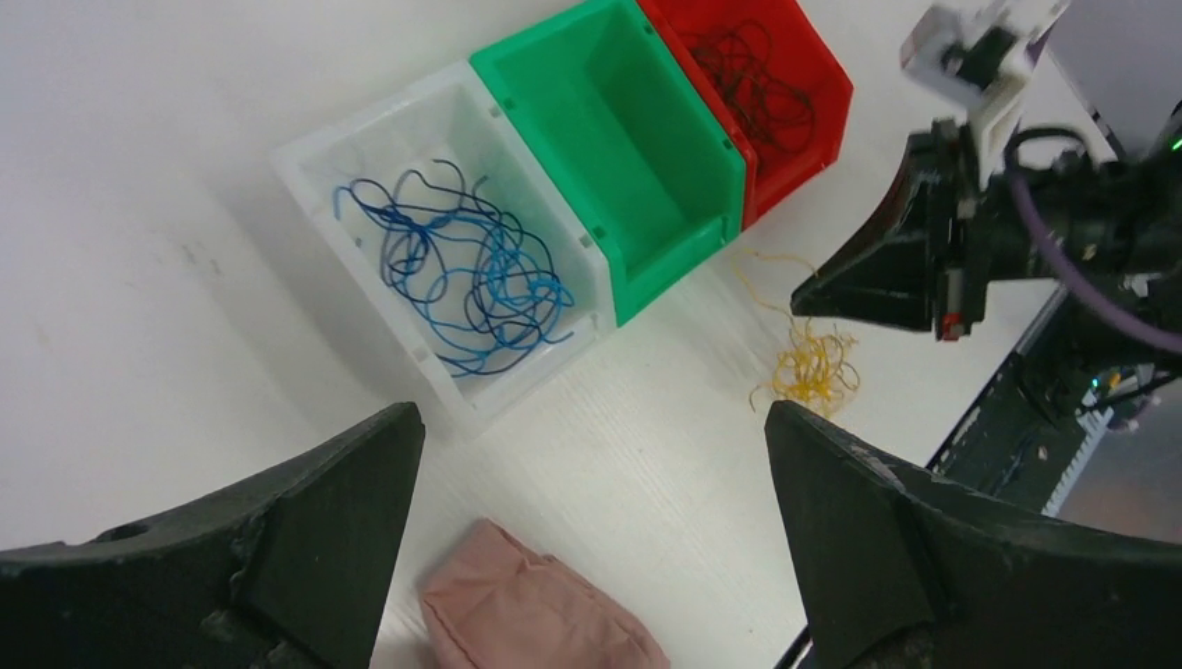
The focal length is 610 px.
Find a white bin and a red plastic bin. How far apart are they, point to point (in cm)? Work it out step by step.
White bin: at (441, 121), depth ≈ 36.4 cm
Red plastic bin: at (797, 66), depth ≈ 44.7 cm
Gap in the image plane ≈ 25.4 cm
Depth gap = 44.7 - 36.4 = 8.3 cm
Distance = √(gap in the image plane² + depth gap²) = √(25.4² + 8.3²) = 26.7 cm
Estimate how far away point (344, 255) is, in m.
0.303
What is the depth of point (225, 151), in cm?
36.2
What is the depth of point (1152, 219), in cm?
26.1
